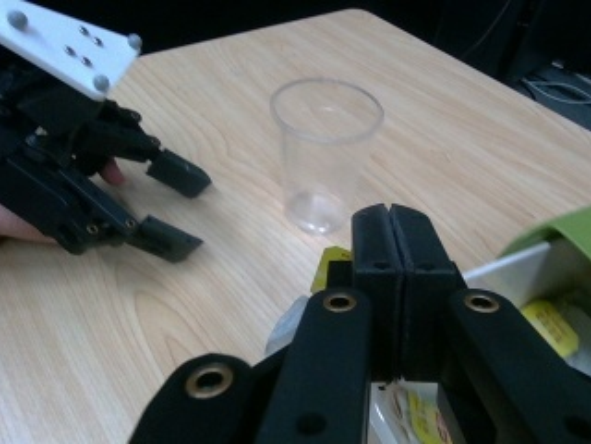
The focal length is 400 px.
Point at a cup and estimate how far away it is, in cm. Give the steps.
Location: (325, 113)
Edges: (327, 78), (327, 232)
Span in pixels = 232 - 78 = 154 px
Real span ≈ 10.8 cm
Depth = focal length * real span / span in pixels = 400 * 10.8 / 154 = 28.1 cm
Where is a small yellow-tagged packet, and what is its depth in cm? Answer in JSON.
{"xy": [542, 313], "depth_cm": 19.8}
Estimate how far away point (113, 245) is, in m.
0.23
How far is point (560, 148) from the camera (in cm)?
42.6
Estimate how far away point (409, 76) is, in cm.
49.1
